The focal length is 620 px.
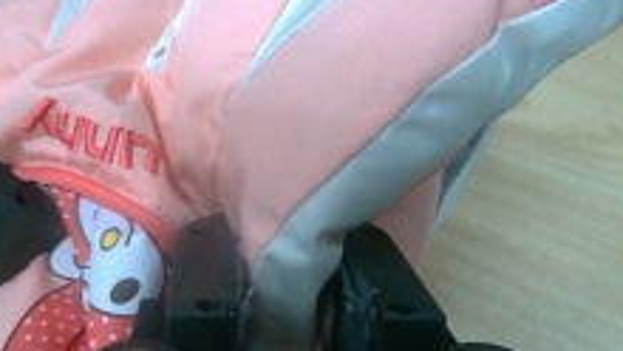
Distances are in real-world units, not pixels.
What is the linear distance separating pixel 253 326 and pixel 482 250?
0.137 meters

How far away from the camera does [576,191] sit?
226 millimetres

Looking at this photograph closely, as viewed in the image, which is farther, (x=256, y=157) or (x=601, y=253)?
(x=601, y=253)

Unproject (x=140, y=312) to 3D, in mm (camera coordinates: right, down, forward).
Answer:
(-24, 19, 82)

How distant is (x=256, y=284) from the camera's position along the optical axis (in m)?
0.089

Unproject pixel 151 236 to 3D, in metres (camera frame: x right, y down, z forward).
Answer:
(-0.025, 0.009, 0.093)

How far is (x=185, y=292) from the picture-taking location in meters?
0.075

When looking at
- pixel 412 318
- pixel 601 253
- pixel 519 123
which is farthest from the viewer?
pixel 519 123

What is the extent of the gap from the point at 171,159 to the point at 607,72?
0.705 ft

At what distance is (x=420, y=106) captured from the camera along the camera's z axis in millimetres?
83

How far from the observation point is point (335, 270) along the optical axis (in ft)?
0.301

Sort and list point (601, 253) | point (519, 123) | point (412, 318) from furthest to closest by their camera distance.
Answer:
point (519, 123)
point (601, 253)
point (412, 318)

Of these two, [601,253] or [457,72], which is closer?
[457,72]

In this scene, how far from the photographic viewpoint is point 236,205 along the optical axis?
0.091m

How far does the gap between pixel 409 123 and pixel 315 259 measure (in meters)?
0.023

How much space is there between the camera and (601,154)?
0.773 feet

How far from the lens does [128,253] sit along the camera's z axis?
0.297 ft

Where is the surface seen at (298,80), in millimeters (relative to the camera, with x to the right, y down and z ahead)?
(-2, -13, 85)

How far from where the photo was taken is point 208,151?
3.68 inches

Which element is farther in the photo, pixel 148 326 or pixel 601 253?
pixel 601 253

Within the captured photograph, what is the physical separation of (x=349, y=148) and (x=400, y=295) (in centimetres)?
2.0

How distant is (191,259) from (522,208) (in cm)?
16.2

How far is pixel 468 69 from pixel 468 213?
0.144 m
